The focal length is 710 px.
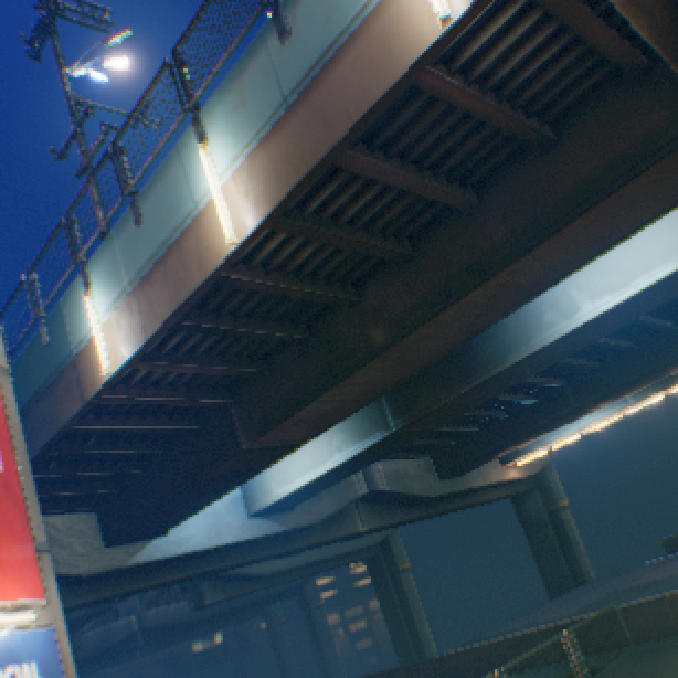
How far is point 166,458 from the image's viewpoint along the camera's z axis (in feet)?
68.7

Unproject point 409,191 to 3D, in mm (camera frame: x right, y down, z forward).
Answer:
(1230, -2370, 11798)

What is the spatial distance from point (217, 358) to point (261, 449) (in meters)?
3.21

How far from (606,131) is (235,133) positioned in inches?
233

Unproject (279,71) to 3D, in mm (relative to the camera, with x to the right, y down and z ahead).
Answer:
(-790, -3949, 11340)

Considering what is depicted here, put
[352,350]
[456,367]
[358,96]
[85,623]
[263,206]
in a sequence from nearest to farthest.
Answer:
1. [358,96]
2. [263,206]
3. [352,350]
4. [456,367]
5. [85,623]

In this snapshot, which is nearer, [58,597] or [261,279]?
[58,597]

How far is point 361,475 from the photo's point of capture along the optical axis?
3177 cm

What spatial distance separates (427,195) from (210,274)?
3950 millimetres

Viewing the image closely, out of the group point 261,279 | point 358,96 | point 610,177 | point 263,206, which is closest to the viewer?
point 358,96

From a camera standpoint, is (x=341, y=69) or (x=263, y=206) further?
(x=263, y=206)

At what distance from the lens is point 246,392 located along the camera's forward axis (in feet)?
59.2

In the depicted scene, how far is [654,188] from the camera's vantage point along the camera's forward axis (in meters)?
11.0

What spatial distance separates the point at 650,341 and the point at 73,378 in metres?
20.6

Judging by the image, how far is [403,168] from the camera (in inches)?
457

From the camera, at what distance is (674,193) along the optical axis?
11394 mm

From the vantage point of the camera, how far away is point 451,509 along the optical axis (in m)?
36.4

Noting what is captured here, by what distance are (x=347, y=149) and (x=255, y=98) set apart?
214 centimetres

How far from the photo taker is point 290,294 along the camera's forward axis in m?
14.1

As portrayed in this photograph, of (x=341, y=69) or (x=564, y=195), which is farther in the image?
(x=564, y=195)

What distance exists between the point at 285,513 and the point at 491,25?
22.3 m

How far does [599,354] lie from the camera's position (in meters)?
27.5

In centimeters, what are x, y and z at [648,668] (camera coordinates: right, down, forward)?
(618, 659, 1281)
